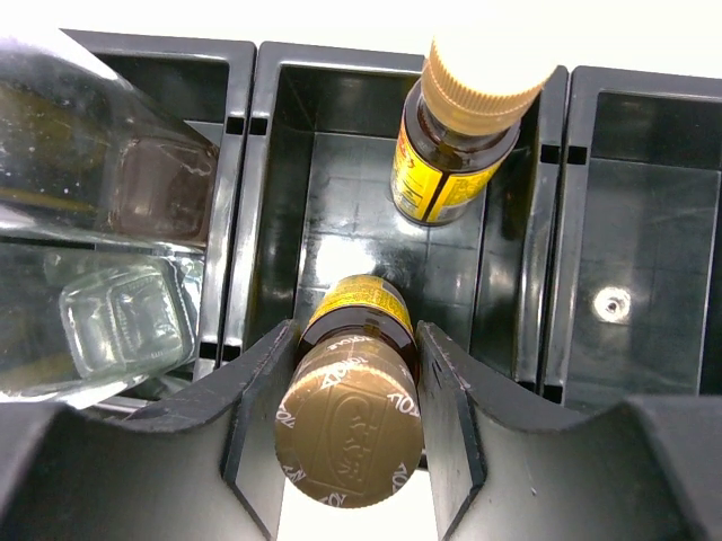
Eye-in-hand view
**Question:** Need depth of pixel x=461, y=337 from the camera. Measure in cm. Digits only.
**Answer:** 24

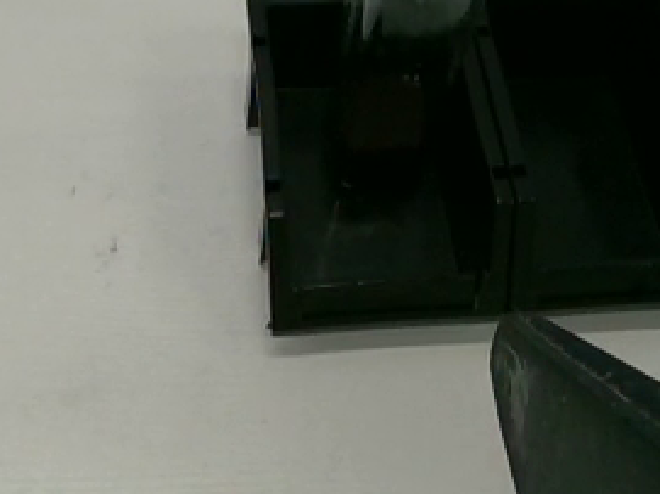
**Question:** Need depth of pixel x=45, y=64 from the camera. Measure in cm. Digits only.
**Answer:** 58

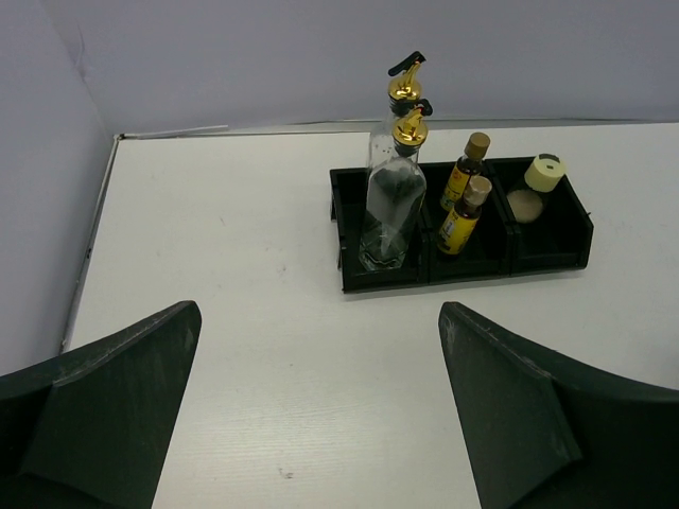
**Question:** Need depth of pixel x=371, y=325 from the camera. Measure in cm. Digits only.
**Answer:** 58

